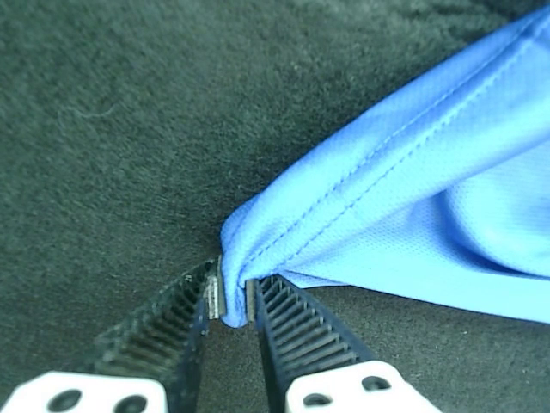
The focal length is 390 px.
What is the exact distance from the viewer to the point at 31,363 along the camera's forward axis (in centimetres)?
17.7

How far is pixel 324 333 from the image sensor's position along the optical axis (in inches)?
3.63

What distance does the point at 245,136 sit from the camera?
14.5 centimetres

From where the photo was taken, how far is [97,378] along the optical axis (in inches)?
2.86

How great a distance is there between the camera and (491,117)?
12.0 cm

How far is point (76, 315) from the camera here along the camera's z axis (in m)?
0.17

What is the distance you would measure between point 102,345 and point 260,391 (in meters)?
0.12

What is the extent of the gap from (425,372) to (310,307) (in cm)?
12.1

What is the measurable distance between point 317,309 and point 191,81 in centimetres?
8.9

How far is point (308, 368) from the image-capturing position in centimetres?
8.3

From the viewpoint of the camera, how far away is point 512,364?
0.604 ft

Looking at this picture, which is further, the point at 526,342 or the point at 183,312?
the point at 526,342

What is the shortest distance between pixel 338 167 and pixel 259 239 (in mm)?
35

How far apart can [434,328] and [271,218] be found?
0.10 meters

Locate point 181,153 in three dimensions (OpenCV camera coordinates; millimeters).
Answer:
(-31, -17, 146)

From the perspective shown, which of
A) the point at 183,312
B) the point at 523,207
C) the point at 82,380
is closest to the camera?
the point at 82,380

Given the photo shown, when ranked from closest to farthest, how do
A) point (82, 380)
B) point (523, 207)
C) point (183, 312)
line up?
1. point (82, 380)
2. point (183, 312)
3. point (523, 207)

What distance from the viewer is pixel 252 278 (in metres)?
0.13

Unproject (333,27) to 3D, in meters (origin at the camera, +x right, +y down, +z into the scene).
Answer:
(0.023, -0.058, 0.132)

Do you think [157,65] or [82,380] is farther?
[157,65]

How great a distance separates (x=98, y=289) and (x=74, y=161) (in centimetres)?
5.5

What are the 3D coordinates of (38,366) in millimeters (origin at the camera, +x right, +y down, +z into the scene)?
(-103, 76, 178)
